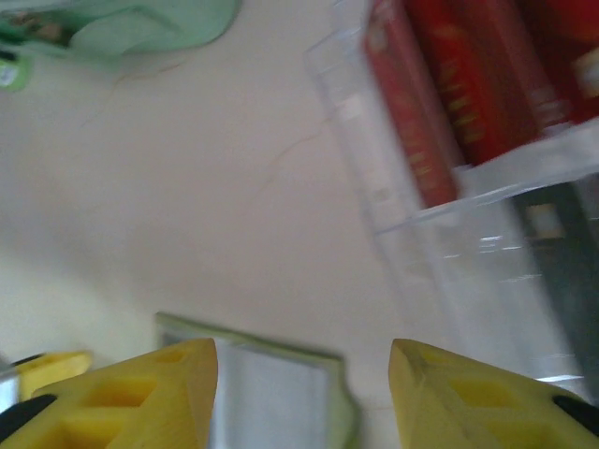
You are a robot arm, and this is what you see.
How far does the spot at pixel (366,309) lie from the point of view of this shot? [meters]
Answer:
About 0.216 m
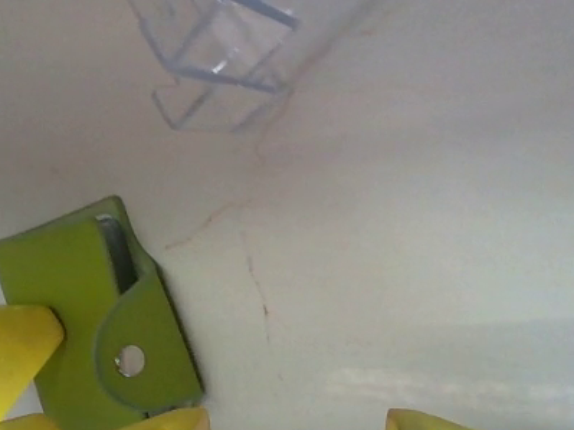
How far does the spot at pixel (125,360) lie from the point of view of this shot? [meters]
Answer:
About 0.190 m
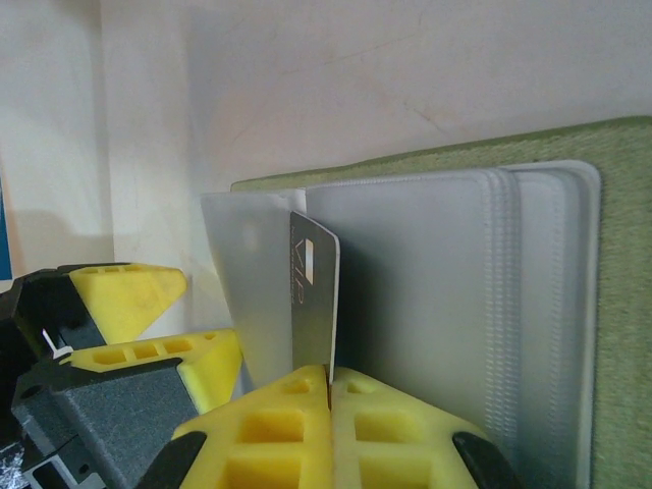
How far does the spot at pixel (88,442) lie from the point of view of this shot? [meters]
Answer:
About 0.123 m
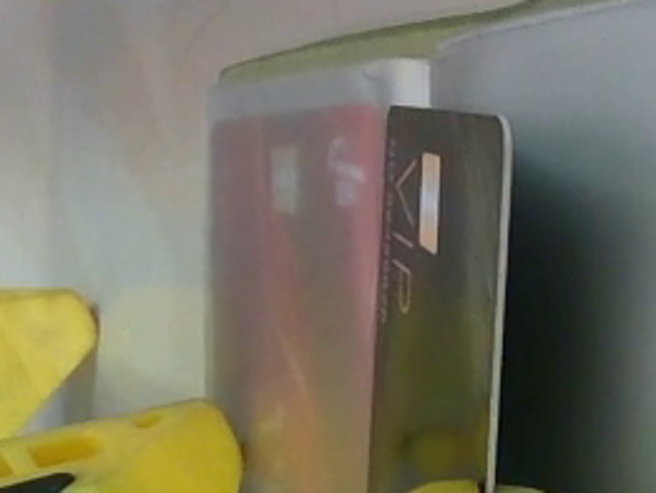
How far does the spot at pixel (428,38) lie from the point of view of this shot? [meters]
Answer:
About 0.137 m
